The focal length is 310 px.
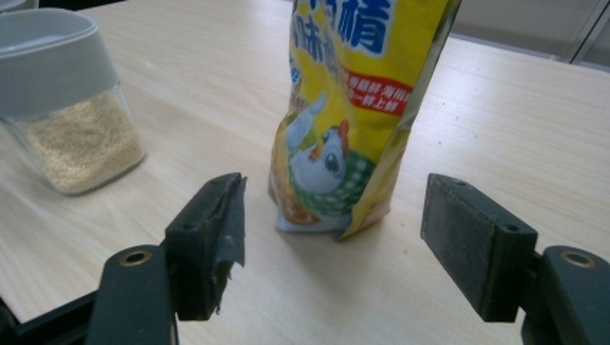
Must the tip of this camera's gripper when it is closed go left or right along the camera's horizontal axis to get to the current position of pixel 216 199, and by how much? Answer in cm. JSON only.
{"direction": "left", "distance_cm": 3.2}

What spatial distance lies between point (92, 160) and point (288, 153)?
0.150m

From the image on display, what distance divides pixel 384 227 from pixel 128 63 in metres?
0.384

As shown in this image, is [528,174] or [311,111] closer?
[311,111]

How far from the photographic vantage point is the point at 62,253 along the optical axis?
19.6 cm

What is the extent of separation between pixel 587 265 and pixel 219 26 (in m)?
0.542

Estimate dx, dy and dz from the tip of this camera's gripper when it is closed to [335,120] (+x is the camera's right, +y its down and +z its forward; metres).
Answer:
(0.005, -0.029, 0.024)

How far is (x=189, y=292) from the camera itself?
0.070 metres

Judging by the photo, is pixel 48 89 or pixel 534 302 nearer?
pixel 534 302

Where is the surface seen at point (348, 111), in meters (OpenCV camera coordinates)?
(0.017, -0.024, 0.122)

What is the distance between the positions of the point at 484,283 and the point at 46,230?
256mm

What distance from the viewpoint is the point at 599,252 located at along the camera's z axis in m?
0.194

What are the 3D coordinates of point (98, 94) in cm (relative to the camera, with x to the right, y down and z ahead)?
(-13.3, -5.1, 20.0)

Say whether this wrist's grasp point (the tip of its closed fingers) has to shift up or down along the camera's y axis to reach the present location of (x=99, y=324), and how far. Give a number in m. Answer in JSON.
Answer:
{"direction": "down", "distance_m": 0.018}

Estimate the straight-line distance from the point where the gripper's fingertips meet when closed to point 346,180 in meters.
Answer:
0.028

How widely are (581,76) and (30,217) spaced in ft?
1.834

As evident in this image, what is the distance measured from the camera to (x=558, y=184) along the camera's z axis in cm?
23.7

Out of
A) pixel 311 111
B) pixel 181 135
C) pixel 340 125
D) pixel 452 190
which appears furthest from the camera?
pixel 181 135

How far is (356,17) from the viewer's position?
3.93 inches

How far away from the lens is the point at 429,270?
0.185 meters

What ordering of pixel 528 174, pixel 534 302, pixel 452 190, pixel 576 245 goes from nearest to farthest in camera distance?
pixel 534 302 → pixel 452 190 → pixel 576 245 → pixel 528 174

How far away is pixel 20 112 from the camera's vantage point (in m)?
0.176

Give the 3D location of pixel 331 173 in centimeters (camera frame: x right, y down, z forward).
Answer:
(1.2, 0.0, 14.0)

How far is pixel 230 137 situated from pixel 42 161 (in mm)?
135

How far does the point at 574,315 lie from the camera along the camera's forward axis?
0.165ft

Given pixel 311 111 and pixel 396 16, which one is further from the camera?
pixel 311 111

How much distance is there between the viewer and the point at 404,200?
226mm
